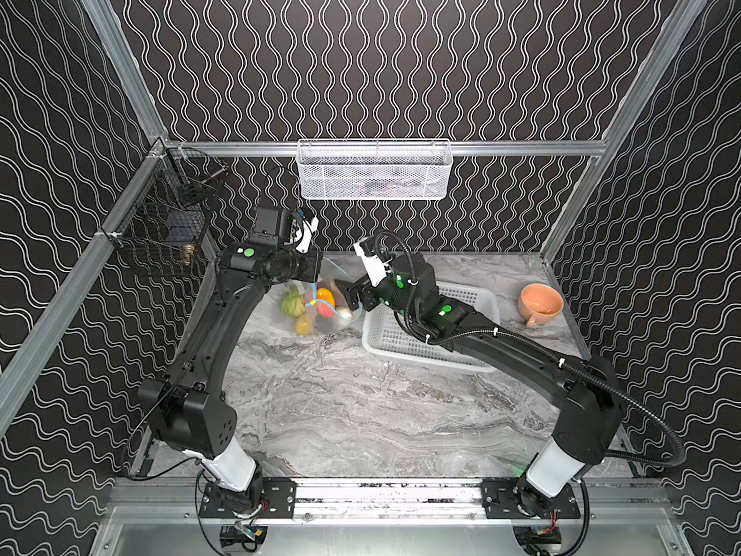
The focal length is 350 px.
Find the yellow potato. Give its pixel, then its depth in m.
(306, 323), 0.966 m
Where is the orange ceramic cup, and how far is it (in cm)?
(537, 303), 106.5 cm
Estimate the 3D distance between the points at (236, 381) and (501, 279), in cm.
88.2
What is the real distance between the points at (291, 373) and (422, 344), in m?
0.47
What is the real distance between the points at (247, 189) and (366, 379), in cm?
67.5
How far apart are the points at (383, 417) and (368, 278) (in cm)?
39.9
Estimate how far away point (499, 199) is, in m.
1.11
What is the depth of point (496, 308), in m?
0.96
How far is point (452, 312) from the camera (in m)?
0.59
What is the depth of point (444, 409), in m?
0.89
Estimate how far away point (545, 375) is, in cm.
48.0
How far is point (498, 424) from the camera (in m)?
0.87
